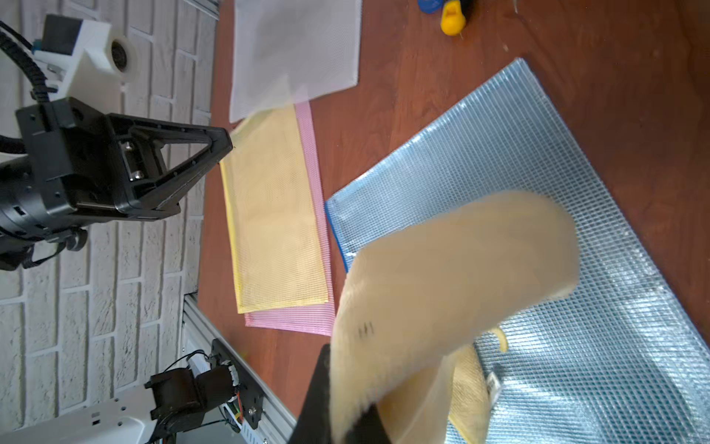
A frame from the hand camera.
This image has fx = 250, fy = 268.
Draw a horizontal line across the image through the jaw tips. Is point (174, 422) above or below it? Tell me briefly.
In the image, point (174, 422) is below the jaw tips.
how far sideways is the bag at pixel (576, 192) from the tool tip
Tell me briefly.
About 16.3 centimeters to the right, I think.
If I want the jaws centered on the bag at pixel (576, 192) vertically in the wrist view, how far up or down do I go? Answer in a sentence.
That's 2.2 centimeters up, gripper frame.
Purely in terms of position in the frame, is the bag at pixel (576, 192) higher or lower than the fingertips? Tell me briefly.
In the frame, the bag at pixel (576, 192) appears higher than the fingertips.
